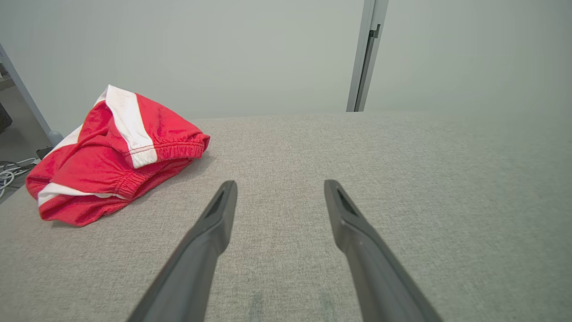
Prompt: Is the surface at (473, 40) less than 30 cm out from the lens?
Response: no

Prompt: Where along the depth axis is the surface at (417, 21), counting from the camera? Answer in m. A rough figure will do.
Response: around 0.59 m

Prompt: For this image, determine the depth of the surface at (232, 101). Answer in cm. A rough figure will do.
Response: around 66 cm

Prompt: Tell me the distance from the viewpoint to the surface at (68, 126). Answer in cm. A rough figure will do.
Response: around 66 cm

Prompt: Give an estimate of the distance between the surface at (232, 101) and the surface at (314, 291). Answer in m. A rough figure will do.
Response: around 0.60 m

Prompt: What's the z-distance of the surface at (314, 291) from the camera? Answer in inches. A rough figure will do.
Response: around 6 in

